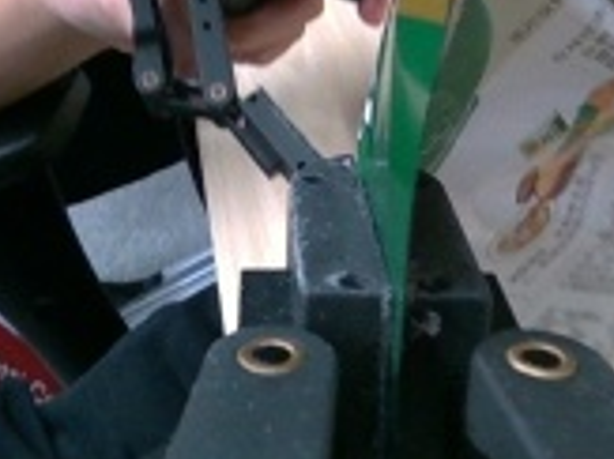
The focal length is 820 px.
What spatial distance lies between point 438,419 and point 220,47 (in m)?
0.187

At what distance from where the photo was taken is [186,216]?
1387 millimetres

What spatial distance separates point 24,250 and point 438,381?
0.445 meters

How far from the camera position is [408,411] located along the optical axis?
8.3 centimetres

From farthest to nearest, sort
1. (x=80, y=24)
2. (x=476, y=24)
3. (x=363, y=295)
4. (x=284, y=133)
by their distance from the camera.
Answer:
(x=80, y=24)
(x=284, y=133)
(x=476, y=24)
(x=363, y=295)

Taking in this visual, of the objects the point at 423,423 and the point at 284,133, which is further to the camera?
the point at 284,133

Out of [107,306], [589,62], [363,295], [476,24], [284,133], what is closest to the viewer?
[363,295]

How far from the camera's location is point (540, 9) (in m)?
0.116

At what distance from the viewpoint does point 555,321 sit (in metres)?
0.173

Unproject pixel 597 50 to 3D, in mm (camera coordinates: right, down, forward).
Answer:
(46, -29, 130)

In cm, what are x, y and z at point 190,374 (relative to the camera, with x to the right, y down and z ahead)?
(-5.4, 6.6, 38.2)

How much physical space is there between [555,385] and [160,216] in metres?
1.390

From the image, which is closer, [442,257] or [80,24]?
[442,257]

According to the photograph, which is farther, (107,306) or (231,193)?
(107,306)

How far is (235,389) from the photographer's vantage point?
0.067m

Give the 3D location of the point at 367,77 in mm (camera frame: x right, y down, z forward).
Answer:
(29, -75, 399)

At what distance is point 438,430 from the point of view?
83 mm

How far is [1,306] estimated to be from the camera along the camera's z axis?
1.701ft

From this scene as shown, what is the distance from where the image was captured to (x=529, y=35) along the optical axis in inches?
4.71

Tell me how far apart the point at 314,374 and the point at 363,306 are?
0.040 ft

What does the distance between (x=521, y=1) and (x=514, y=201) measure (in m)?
0.043

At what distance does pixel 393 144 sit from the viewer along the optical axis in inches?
3.31
